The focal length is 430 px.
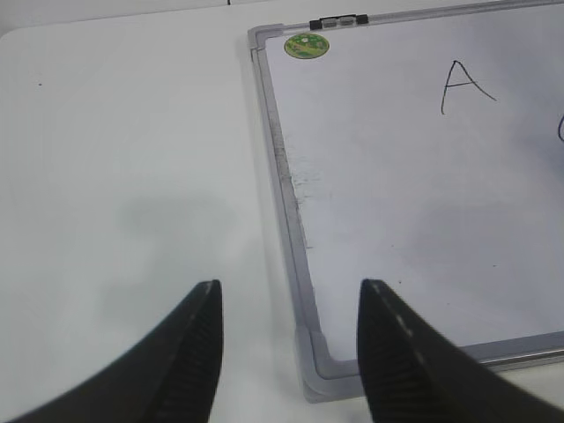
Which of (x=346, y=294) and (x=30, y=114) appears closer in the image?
(x=346, y=294)

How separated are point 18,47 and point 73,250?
367 millimetres

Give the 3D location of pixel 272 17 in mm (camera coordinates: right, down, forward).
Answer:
(-13, -247, 599)

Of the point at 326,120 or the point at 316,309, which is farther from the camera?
the point at 326,120

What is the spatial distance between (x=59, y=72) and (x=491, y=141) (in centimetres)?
51.1

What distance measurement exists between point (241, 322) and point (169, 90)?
0.305 metres

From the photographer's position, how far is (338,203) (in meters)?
0.394

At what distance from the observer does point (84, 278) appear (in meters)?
0.369

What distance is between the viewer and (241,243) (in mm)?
382

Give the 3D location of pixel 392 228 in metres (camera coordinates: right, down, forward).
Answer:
(0.095, 0.027, 0.375)

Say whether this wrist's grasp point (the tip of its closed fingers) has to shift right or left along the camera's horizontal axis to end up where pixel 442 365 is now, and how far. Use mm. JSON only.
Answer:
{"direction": "right", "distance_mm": 25}

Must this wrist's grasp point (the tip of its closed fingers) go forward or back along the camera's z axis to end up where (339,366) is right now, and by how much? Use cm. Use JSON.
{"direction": "forward", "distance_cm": 18.6}

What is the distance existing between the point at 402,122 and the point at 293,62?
15.7 centimetres

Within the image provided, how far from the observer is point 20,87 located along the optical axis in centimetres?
53.6

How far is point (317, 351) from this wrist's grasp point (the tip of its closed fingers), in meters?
0.208

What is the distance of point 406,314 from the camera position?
96 mm

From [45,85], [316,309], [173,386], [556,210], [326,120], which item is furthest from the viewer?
[45,85]

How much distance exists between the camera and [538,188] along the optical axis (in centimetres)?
39.3

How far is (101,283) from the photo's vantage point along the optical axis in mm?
366

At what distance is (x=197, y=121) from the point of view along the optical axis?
48.2 centimetres

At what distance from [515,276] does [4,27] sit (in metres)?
0.709

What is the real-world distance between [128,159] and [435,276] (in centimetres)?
31.8

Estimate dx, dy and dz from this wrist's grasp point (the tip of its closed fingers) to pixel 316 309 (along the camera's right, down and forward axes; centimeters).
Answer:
(2.4, 5.1, 21.4)

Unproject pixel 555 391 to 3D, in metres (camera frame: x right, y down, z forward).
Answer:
(0.186, 0.133, 0.297)

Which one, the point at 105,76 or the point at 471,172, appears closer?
the point at 471,172

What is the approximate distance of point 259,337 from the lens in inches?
12.94

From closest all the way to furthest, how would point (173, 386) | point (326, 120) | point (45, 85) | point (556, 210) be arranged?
point (173, 386) → point (556, 210) → point (326, 120) → point (45, 85)
